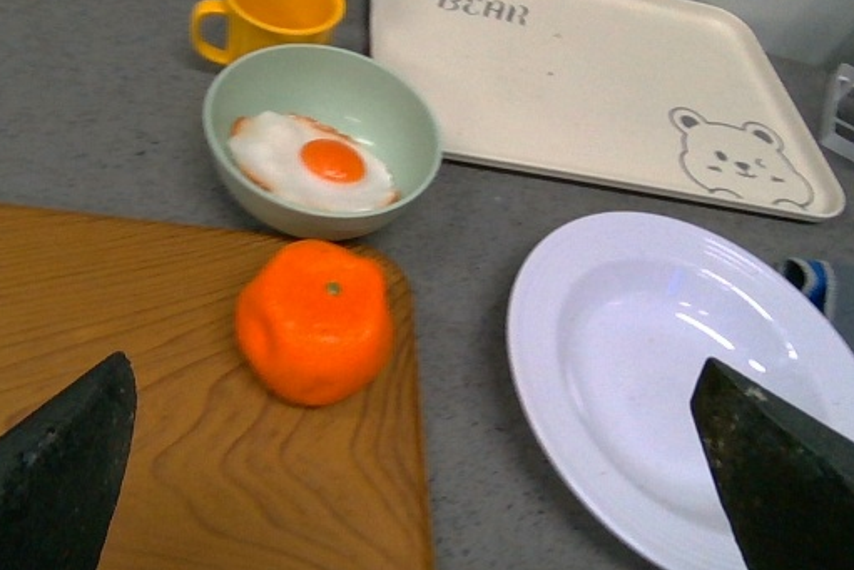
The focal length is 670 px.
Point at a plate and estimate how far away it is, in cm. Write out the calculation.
Location: (565, 74)
Endpoints: (371, 35), (806, 125)
Span in the image = sqrt((806 - 371)^2 + (125 - 35)^2) = 444 px
Actual span ≈ 38.2 cm
Depth = focal length * actual span / span in the image = 670 * 38.2 / 444 = 57.6 cm
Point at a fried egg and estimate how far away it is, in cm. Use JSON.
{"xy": [293, 156], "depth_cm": 39.0}
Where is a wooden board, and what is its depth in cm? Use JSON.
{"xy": [271, 525], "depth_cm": 28.4}
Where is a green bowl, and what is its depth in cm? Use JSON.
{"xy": [335, 86], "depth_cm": 41.9}
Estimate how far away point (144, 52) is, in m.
0.46
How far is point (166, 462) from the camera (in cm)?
28.9
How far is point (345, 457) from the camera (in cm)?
30.9
